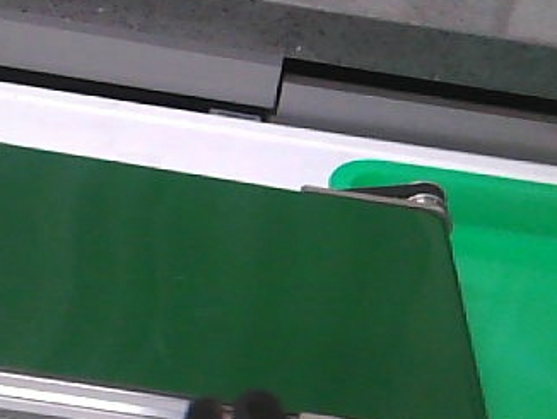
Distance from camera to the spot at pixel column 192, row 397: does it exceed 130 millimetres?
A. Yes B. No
A
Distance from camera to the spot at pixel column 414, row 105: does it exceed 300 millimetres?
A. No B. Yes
B
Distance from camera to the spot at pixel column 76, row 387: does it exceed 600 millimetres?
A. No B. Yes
A
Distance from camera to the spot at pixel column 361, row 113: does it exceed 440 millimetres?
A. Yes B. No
A
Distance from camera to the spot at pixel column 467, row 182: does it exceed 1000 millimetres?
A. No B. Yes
A
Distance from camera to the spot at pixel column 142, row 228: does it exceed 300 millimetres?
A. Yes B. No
A
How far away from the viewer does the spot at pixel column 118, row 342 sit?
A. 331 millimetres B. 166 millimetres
A
